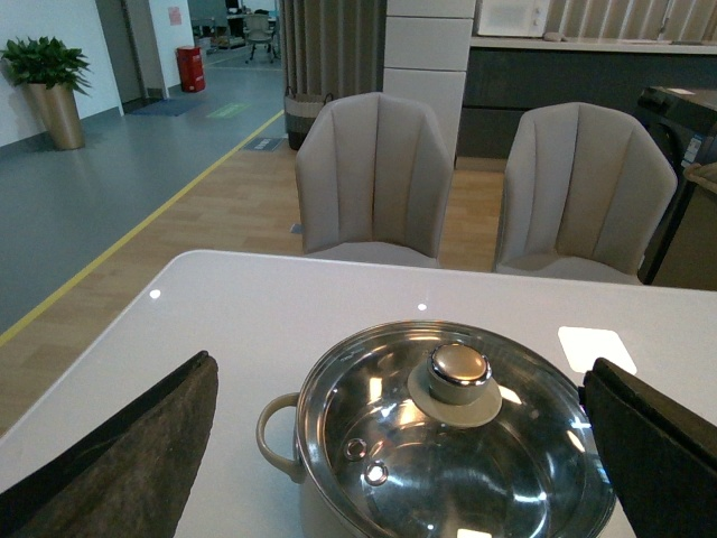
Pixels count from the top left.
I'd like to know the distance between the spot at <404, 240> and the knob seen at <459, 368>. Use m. 1.224 m
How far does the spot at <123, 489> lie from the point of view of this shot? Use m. 0.067 m
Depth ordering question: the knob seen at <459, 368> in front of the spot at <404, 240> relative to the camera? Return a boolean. True
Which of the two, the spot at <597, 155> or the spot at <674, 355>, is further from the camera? The spot at <597, 155>
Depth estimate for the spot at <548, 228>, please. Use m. 1.437 m
